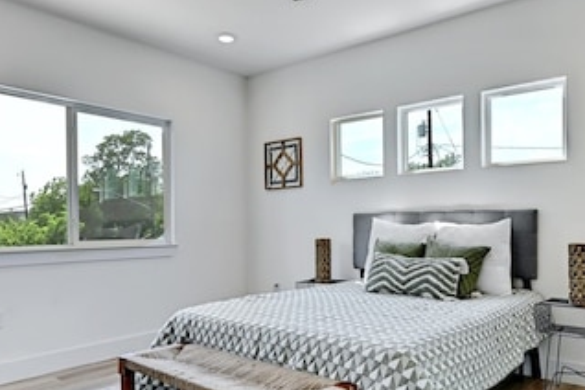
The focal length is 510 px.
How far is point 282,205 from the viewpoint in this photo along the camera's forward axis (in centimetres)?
503

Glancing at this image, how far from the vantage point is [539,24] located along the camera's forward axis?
138 inches

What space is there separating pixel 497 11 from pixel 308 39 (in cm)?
149

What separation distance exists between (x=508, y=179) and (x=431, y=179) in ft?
1.96

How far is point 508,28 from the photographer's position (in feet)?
12.0

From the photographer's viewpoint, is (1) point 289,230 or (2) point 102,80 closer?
(2) point 102,80

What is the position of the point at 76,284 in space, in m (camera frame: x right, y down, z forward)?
(-1.65, 0.69, 3.93)

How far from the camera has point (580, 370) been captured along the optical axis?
3.22 meters

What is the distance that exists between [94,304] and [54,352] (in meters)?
0.45

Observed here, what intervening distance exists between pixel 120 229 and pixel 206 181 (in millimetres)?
992

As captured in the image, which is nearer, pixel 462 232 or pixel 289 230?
pixel 462 232

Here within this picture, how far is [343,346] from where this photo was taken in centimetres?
205

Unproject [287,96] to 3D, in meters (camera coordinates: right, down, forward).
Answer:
(-0.04, -0.95, 5.06)

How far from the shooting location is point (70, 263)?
391 centimetres

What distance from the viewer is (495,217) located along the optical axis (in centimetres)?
357

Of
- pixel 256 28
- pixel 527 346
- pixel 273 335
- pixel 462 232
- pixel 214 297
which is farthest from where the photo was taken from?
pixel 214 297

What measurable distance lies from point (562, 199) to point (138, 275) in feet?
10.9

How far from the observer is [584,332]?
291cm

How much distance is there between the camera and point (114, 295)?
417 centimetres

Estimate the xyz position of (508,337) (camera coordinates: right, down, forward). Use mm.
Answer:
(1193, 790, 2745)

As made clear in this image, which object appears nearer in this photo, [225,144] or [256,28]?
[256,28]

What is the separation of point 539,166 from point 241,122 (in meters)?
2.96

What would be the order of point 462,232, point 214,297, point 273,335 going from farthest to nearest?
point 214,297
point 462,232
point 273,335
